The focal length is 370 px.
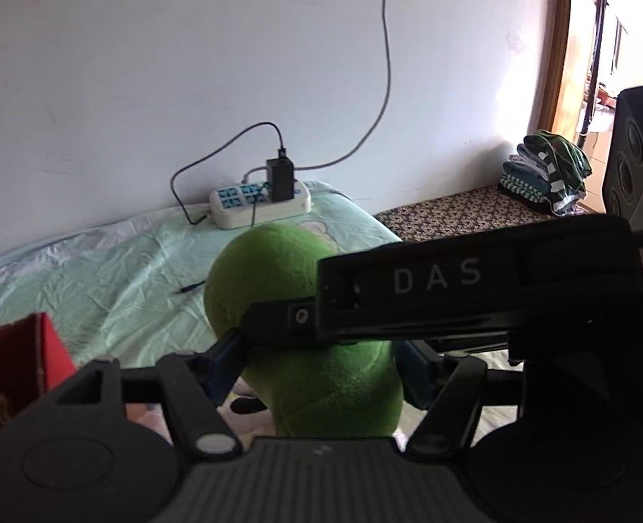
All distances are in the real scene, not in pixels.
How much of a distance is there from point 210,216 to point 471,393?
1.892ft

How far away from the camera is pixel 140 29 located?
42.8 centimetres

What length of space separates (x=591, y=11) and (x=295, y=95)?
131.4 cm

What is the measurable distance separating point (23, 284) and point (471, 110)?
3.575ft

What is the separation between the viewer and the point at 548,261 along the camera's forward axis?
0.058 metres

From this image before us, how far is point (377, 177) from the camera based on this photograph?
2.763ft

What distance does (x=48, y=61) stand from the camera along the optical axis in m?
0.372

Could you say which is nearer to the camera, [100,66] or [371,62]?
[100,66]

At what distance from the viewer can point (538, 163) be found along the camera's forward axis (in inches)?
37.30

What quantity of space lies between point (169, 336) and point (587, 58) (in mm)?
1631

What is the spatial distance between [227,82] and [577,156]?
40.01 inches

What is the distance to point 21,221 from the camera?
0.464 m

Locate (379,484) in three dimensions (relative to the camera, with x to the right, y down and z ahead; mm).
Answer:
(9, 36, 51)

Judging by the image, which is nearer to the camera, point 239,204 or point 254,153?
point 239,204

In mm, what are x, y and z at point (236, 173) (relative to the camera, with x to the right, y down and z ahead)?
(-158, -161, 654)

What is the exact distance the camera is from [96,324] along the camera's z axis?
38.2 cm

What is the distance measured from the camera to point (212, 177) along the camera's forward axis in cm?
63.1

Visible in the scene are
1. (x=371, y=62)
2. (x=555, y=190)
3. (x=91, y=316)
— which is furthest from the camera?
(x=555, y=190)

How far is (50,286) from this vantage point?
1.407ft

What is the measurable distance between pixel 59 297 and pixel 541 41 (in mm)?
1434

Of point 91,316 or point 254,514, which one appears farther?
point 91,316

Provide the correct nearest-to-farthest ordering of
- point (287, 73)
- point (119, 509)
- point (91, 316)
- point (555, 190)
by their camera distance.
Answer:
point (119, 509), point (91, 316), point (287, 73), point (555, 190)

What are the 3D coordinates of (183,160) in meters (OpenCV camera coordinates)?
(-0.238, -0.172, 0.585)
